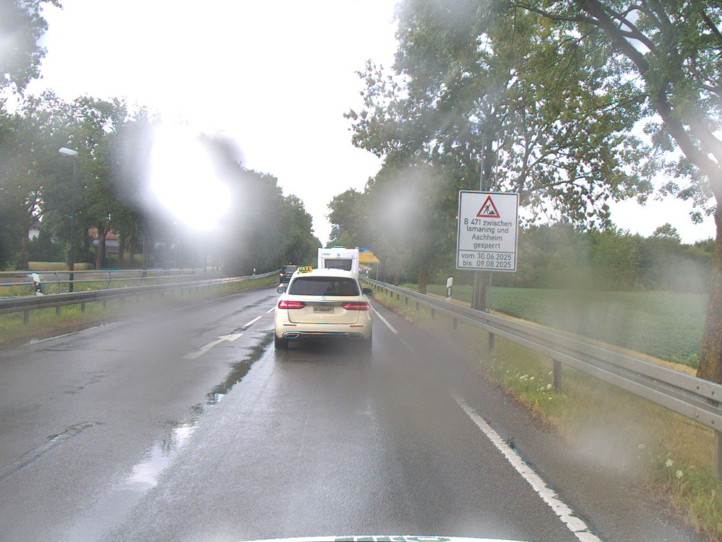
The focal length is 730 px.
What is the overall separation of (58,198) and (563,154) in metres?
44.4

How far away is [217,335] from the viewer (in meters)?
16.3

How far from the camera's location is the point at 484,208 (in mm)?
24172

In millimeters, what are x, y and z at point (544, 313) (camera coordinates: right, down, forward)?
(11672, 2593, 46554)

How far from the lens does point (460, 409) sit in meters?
8.04

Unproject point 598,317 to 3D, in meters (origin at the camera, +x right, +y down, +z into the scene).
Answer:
(14.88, 2.77, 45.87)

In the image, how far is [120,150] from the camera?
54.9m

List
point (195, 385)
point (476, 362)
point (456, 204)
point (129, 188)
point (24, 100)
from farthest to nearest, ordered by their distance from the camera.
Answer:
point (129, 188) > point (24, 100) > point (456, 204) > point (476, 362) > point (195, 385)

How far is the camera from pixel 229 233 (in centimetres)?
7698

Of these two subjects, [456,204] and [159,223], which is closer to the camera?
[456,204]

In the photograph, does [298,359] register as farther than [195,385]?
Yes

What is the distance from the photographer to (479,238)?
24.2 meters

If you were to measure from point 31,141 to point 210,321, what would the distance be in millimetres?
38238

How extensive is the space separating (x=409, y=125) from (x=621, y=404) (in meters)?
22.0

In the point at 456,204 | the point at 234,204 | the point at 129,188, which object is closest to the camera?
the point at 456,204

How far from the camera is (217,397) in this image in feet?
28.7

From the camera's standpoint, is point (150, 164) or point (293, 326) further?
point (150, 164)

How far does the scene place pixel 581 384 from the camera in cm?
1027

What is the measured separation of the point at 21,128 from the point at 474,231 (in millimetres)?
38894

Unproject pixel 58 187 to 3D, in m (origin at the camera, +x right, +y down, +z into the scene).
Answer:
(-24.55, -6.44, 58.93)

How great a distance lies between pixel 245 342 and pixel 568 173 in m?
16.2

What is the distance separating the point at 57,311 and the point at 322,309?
9.88 metres

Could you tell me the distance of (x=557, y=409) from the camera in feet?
25.0
